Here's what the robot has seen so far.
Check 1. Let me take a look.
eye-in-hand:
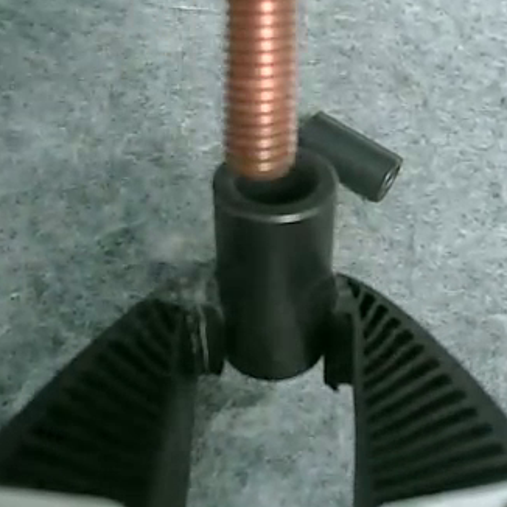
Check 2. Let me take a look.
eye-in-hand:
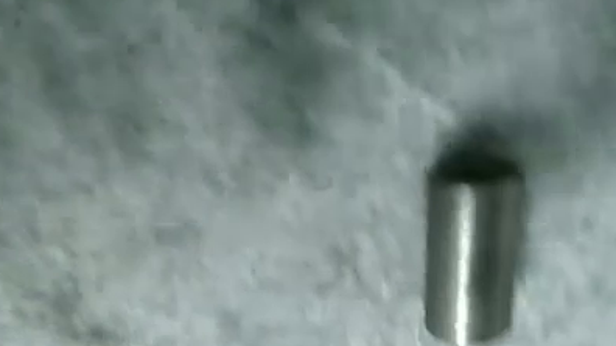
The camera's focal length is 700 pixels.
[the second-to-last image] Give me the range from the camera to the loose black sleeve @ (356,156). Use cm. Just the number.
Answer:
23.5
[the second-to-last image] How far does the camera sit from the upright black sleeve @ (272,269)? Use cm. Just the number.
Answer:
10.4
